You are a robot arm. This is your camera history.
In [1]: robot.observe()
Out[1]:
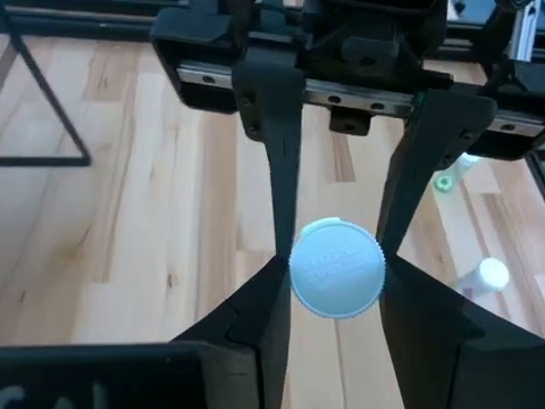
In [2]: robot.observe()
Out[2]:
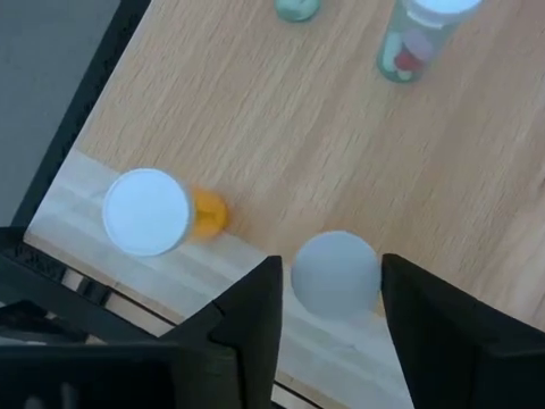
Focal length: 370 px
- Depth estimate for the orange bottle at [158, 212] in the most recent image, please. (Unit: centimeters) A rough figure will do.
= 11
